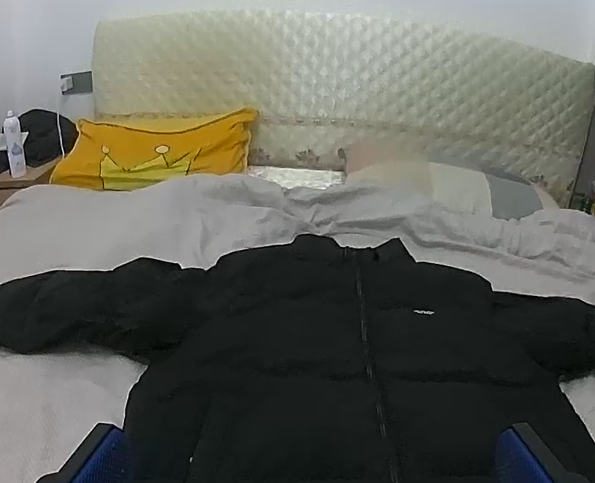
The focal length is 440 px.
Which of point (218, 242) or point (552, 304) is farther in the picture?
point (218, 242)

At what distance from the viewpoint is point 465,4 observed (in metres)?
1.238

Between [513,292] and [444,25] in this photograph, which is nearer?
[513,292]

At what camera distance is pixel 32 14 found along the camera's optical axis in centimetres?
135.0

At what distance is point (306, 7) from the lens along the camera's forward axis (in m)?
1.304

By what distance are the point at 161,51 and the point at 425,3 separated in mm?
873

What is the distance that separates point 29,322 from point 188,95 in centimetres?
100.7

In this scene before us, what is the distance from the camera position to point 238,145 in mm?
1303

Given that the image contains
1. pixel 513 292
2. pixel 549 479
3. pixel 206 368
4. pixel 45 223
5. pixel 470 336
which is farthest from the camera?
pixel 45 223

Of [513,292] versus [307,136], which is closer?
[513,292]

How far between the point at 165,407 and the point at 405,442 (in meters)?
0.269

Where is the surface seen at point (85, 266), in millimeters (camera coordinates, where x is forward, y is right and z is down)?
(783, -411, 38)

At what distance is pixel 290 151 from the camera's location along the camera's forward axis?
143.0 cm

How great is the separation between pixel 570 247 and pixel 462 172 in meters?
0.375

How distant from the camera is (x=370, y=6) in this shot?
1.281 m

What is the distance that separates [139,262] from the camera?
2.173 ft

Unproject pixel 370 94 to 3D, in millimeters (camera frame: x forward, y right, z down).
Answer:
(1347, 227, -474)

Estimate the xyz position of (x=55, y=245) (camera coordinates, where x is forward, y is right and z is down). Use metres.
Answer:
(0.854, -0.523, -0.007)

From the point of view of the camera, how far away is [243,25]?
50.60 inches

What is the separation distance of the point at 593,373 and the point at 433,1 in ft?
3.982

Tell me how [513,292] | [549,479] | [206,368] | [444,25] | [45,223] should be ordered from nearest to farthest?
[549,479] < [206,368] < [513,292] < [45,223] < [444,25]

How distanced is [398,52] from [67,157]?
1.080m

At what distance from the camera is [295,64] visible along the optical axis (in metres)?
1.327
